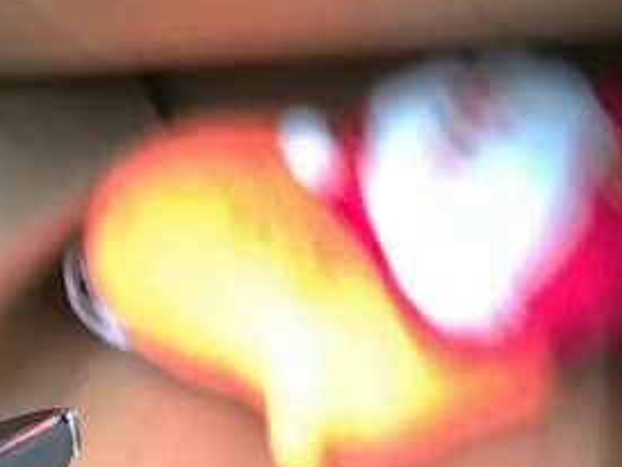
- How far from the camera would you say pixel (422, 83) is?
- Approx. 20.2 centimetres.
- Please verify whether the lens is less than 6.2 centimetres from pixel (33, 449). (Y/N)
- N.
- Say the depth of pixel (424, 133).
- Approx. 19.2 centimetres.
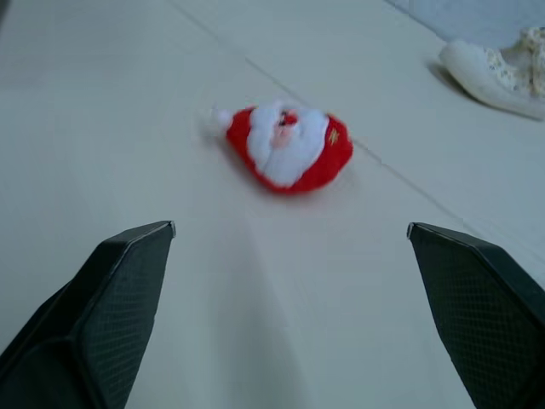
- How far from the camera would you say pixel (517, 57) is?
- Approx. 40.9 centimetres.
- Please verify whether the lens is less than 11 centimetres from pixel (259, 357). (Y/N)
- N.
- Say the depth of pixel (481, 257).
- Approx. 6.9 centimetres.
